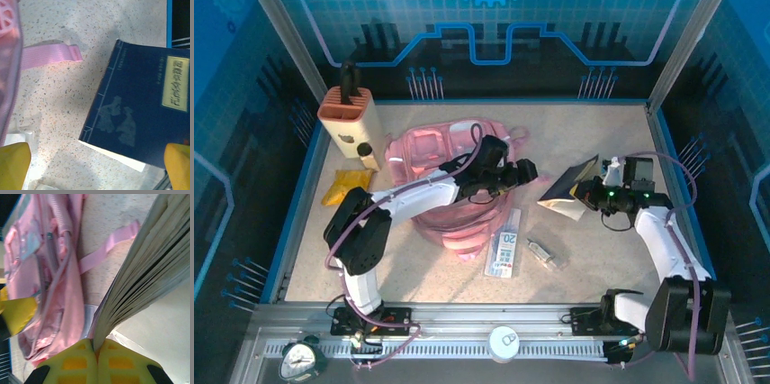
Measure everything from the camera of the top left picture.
From the tips of the fingers, how far is it to the book located at x=146, y=115? Tell me briefly.
=> About 12.1 cm from the book located at x=146, y=115.
